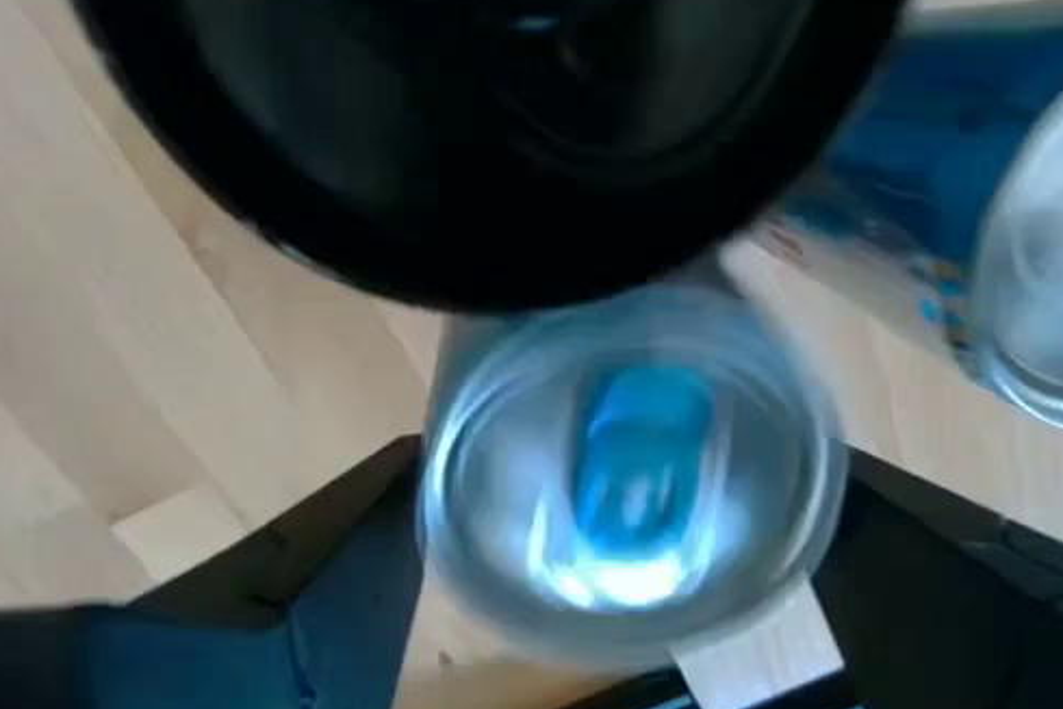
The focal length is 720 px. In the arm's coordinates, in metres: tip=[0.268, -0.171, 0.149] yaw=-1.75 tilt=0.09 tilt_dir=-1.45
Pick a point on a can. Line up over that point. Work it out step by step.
Can: at (1012, 204)
Where the gripper would land: (611, 481)
Gap right in the picture ≈ 0.039 m
Gap up in the picture ≈ 0.045 m
Picture right, in the arm's axes = (cos(yaw), sin(yaw)) = (cos(-1.75), sin(-1.75)) = (-0.178, -0.984)
Picture up, in the arm's axes = (-sin(yaw), cos(yaw)) = (0.984, -0.178)
Move = gap right × picture right + gap up × picture up = 0.039 × (-0.178, -0.984) + 0.045 × (0.984, -0.178) = (0.037, -0.046) m
Target = tip + move = (0.268, -0.171) + (0.037, -0.046) = (0.305, -0.217) m
Length of the move = √(0.037² + (-0.046)²) = 0.059 m
Lined up before moving (within 0.02 m)? 0.059 ≥ 0.02, so no
